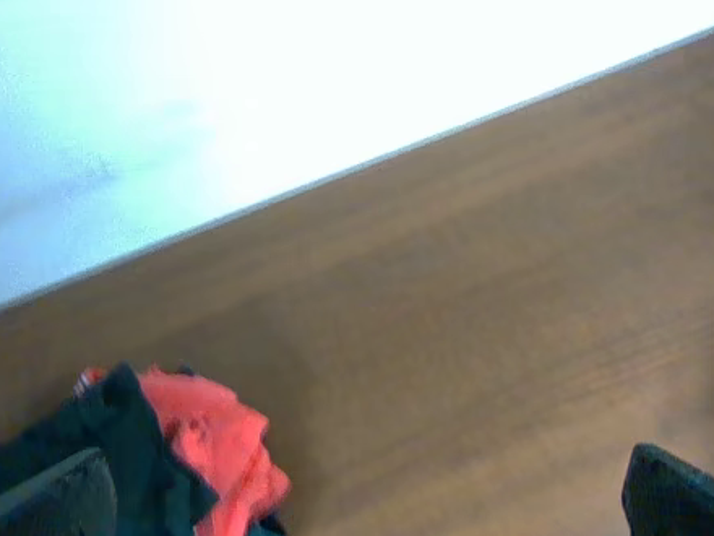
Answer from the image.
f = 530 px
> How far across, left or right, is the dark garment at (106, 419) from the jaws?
Estimate: 20.0 centimeters left.
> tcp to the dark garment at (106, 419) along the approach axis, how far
23.6 centimeters.
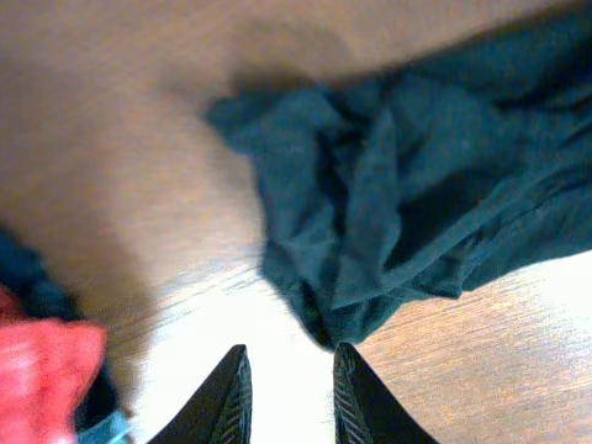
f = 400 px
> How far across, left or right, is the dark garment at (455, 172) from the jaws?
Estimate: 9.1 centimeters right.
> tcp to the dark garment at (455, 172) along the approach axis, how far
14.7 centimeters.
